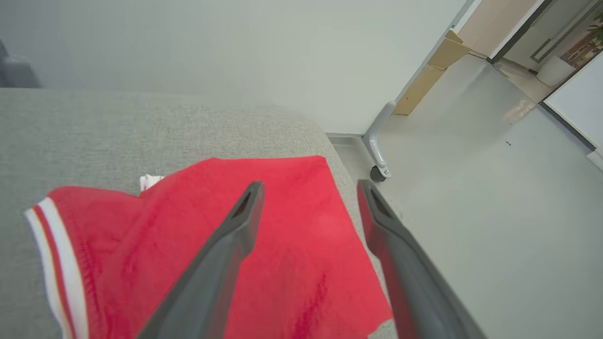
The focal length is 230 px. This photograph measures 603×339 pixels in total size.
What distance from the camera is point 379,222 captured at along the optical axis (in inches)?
3.20

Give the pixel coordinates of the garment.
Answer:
(291, 221)

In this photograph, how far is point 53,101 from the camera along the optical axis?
0.225m

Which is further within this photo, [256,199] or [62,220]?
[62,220]

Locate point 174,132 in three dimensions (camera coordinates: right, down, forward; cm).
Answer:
(-13.8, -3.9, 25.2)

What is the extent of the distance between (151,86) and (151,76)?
0.090 feet

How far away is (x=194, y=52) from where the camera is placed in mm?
504

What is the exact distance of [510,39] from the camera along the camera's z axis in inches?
110.72

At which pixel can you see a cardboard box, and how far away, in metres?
(433, 70), 1.101 metres

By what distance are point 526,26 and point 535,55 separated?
0.689m

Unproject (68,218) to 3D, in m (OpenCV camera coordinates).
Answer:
(-0.142, 0.031, 0.135)

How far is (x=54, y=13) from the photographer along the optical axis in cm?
37.9

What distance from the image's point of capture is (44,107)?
0.215 metres

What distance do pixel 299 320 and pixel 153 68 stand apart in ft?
1.888

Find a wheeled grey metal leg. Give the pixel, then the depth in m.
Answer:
(373, 146), 0.904 m

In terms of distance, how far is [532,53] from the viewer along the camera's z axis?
10.099 feet

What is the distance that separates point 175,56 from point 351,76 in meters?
0.460

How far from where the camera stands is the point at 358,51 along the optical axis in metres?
0.615

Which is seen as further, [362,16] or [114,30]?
[362,16]

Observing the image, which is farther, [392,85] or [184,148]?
[392,85]
